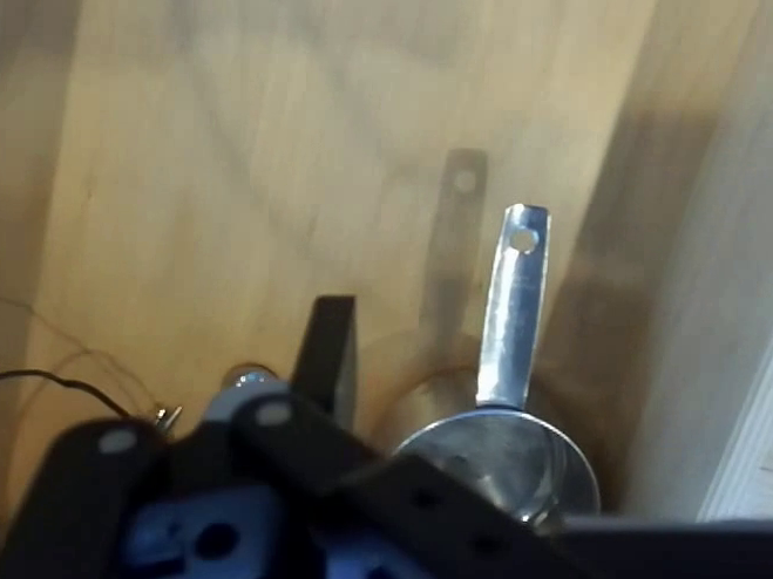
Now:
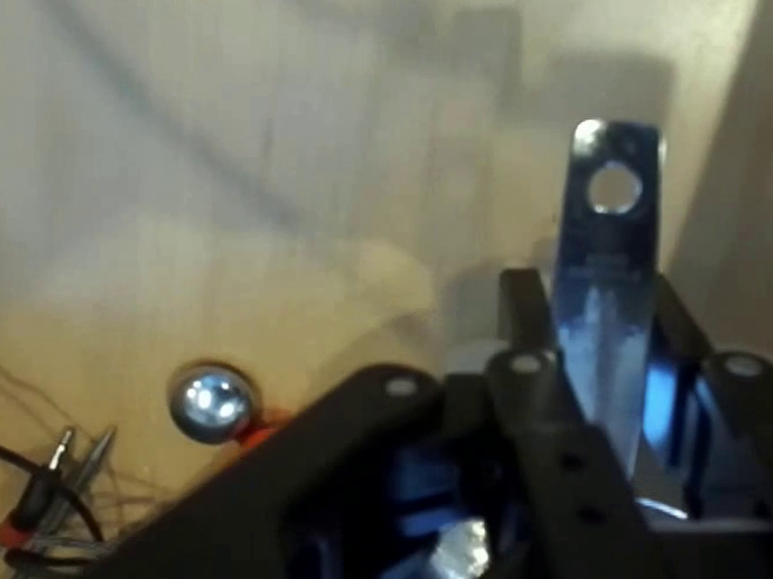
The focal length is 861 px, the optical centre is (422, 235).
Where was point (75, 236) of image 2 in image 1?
[182, 272]
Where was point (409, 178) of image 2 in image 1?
[397, 249]
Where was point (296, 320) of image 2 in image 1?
hidden
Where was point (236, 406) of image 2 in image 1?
hidden
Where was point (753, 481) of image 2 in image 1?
on the gripper
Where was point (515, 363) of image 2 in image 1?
on the gripper
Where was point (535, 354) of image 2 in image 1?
on the gripper
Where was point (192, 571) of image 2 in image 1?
on the gripper
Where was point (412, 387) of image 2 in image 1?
on the gripper
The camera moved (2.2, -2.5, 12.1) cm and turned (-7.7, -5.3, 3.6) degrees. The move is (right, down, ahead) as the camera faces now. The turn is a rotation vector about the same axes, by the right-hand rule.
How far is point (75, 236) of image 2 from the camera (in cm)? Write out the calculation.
Match in image 1: (182, 272)
Lens distortion: small
Without the rotation = (182, 272) rotated by (7.7, 5.3, -3.6) degrees = (265, 169)
Parallax in x = 265 − 75 = 190 px
Pixels from centre = 265 − 422 = -157 px
Depth = (focal length × move right − pixels from centre × move ahead) ÷ parallax = (861 × 2.2 − (-157) × 12.1) ÷ 190 = (1894.2 − (-1899.7)) ÷ 190 = 3793.9 ÷ 190 = 20.0 cm
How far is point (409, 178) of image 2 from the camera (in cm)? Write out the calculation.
Match in image 1: (397, 249)
Lens distortion: small
Without the rotation = (397, 249) rotated by (7.7, 5.3, -3.6) degrees = (474, 132)
Parallax in x = 474 − 409 = 65 px
Pixels from centre = 474 − 422 = 52 px
Depth = (focal length × move right − pixels from centre × move ahead) ÷ parallax = (861 × 2.2 − 52 × 12.1) ÷ 65 = (1894.2 − 629.2) ÷ 65 = 1265 ÷ 65 = 19.5 cm
